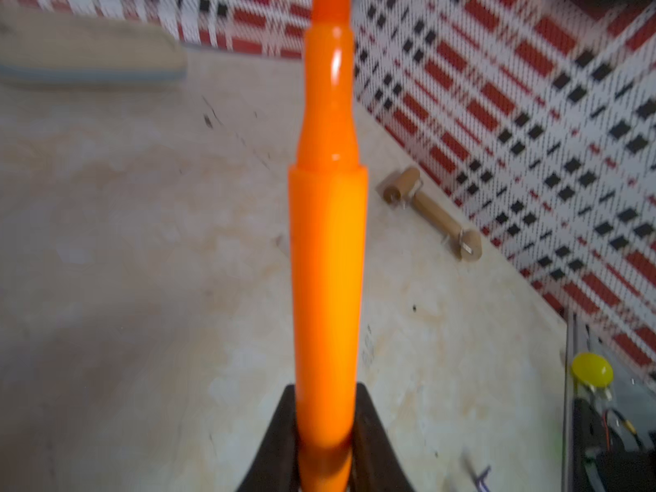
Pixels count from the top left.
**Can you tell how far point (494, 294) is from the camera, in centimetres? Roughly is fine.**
approximately 44 centimetres

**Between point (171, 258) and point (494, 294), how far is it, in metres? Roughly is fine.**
approximately 0.45 metres

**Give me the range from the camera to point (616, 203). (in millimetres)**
approximately 459 millimetres

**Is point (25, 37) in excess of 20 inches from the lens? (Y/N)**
N

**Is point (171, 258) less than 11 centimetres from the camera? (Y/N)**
N

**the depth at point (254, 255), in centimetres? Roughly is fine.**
approximately 27 centimetres

